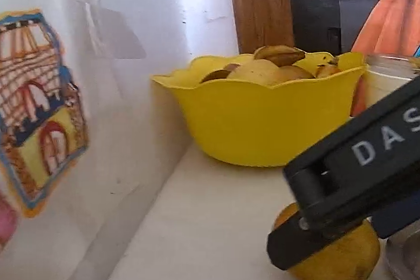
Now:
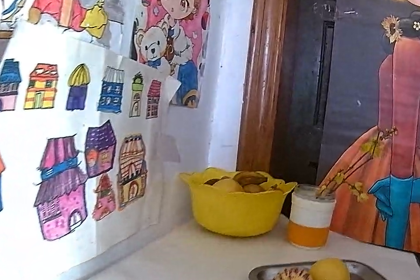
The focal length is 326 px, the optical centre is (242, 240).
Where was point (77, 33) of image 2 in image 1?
out of view
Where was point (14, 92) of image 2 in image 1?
out of view
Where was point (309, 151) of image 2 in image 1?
[325, 14]
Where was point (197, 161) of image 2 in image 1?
[172, 53]
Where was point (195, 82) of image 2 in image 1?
out of view
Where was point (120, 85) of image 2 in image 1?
out of view
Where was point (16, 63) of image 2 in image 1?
out of view
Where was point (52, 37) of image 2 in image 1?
out of view
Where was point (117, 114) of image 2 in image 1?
out of view
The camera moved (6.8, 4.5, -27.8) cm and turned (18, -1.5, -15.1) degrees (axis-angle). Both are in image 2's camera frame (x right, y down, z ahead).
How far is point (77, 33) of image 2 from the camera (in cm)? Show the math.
Match in image 1: out of view, so can't triangulate
Estimated depth ≈ 25.9 cm
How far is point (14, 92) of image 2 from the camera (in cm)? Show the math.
Match in image 1: out of view, so can't triangulate
Estimated depth ≈ 21.2 cm
